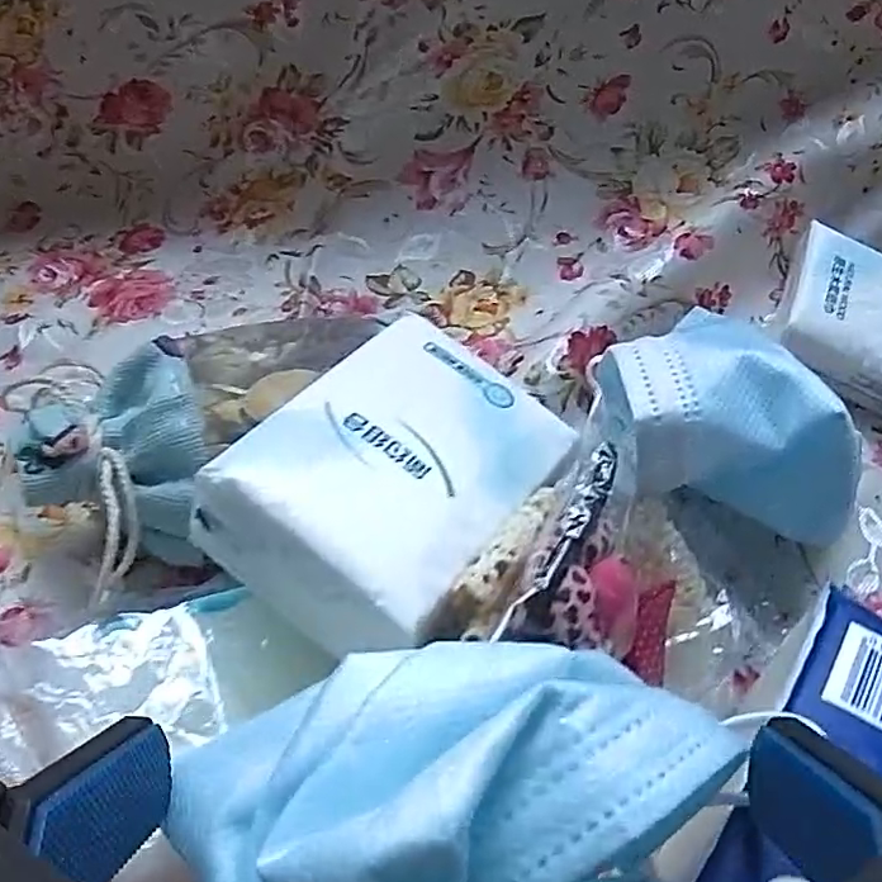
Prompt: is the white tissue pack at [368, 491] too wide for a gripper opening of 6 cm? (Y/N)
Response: N.

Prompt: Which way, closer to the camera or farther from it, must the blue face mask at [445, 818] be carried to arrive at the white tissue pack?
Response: farther

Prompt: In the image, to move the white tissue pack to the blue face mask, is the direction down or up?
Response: down

